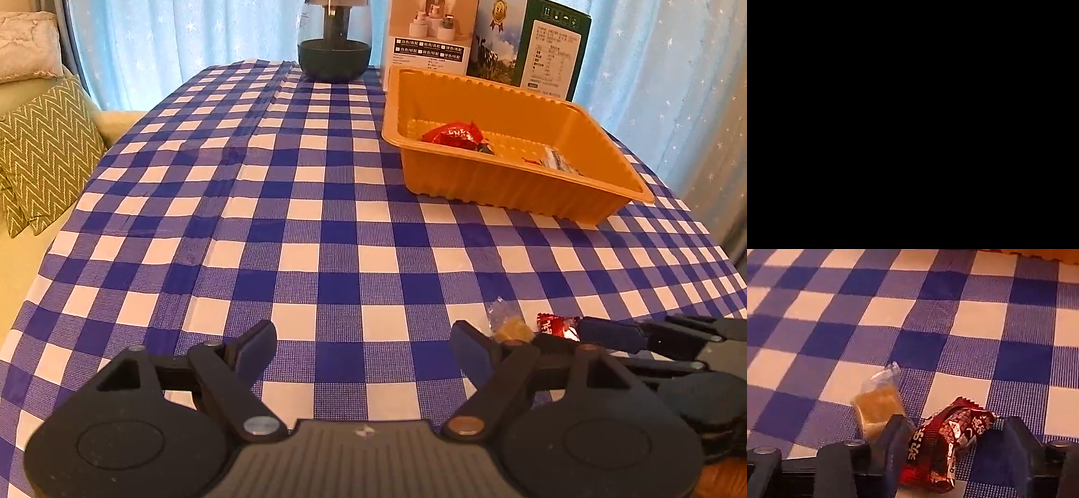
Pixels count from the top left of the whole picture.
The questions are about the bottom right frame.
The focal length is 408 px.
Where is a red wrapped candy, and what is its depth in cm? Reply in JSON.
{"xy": [948, 442], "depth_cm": 14.0}
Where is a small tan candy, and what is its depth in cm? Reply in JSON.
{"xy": [877, 407], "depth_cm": 17.4}
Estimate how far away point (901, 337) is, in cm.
22.1
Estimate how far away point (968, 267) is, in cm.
26.2
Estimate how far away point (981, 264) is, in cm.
26.3
